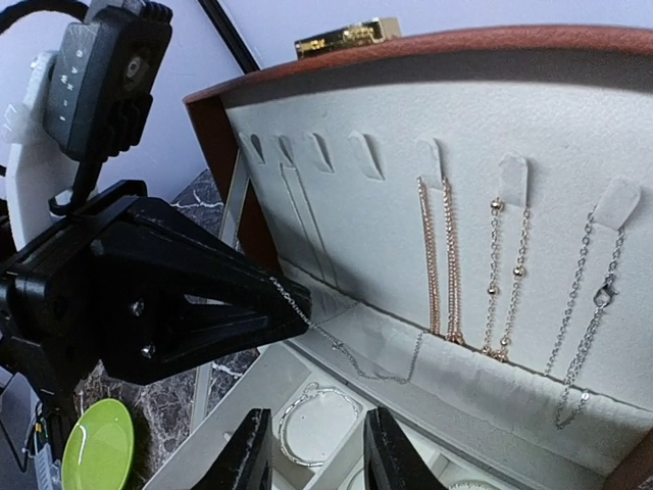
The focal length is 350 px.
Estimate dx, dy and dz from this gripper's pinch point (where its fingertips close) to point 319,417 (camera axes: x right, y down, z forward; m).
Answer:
(0.002, 0.078, 0.150)

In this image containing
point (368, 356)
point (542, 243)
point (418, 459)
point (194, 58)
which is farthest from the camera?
point (194, 58)

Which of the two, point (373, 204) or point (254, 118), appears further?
point (254, 118)

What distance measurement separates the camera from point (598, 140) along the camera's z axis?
0.201 feet

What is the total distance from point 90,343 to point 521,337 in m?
0.160

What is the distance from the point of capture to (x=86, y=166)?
9.5 cm

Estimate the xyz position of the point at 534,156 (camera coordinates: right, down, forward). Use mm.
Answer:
(56, -23, 77)

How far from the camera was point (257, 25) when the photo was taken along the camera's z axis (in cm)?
66.0

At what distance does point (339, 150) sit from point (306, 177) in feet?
0.096

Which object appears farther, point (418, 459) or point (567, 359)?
point (567, 359)

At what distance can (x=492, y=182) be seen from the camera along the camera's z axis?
0.297 ft

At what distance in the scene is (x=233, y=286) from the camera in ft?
0.375

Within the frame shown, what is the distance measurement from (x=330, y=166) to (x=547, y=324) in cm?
10.1

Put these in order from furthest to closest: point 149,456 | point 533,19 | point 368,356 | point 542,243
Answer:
1. point 533,19
2. point 149,456
3. point 368,356
4. point 542,243

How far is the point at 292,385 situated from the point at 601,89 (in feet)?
0.895

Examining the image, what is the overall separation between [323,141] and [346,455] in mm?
192

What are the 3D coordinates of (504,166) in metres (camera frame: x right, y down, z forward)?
(0.051, -0.022, 0.085)

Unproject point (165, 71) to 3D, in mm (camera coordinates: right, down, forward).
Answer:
(-340, -391, 670)

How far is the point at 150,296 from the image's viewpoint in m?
0.113

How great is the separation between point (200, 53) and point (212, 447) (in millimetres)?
797

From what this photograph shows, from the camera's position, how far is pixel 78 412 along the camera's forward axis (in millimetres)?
377

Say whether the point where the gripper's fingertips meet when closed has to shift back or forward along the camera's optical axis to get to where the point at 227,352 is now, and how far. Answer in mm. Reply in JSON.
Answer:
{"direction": "forward", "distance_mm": 35}

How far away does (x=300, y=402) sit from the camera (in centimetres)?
25.9

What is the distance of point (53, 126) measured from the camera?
81mm

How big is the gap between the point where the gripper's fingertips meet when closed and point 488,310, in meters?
0.072

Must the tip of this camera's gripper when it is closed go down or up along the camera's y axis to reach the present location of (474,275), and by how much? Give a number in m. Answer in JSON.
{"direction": "up", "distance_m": 0.042}

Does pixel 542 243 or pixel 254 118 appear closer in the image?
pixel 542 243
